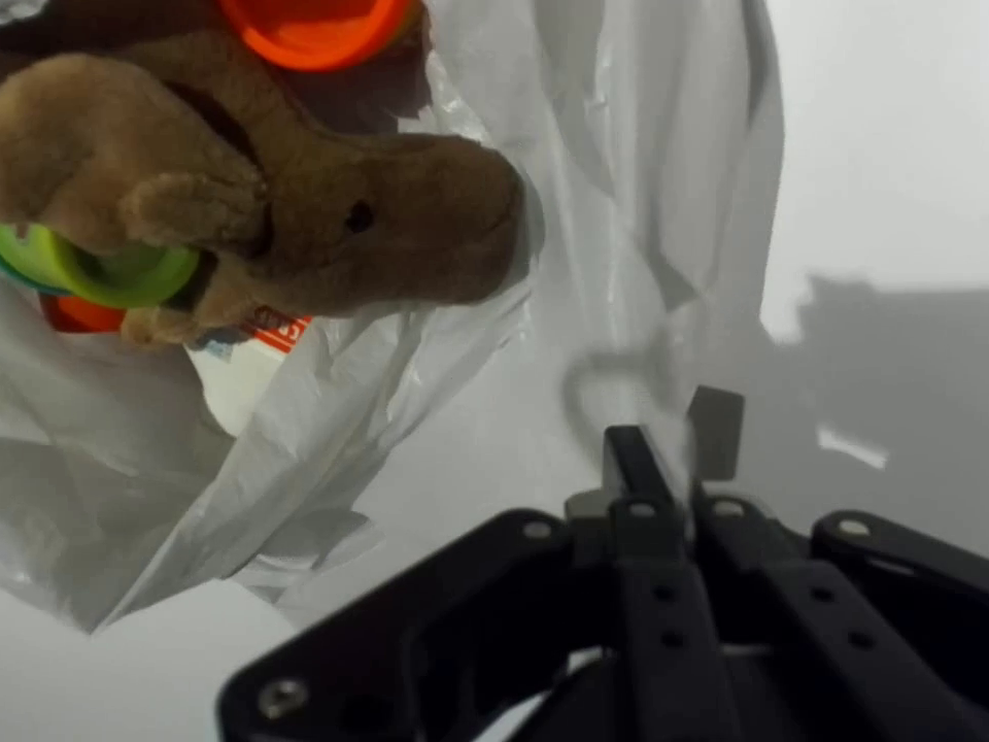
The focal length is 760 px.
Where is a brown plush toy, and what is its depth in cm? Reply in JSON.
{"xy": [420, 221], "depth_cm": 18.0}
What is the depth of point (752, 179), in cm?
20.3
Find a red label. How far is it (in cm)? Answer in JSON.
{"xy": [281, 332], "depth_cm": 23.2}
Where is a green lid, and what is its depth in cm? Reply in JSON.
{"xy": [126, 277], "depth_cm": 19.1}
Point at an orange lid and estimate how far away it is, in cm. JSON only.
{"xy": [319, 37], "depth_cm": 17.6}
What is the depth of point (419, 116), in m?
0.206
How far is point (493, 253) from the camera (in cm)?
19.2
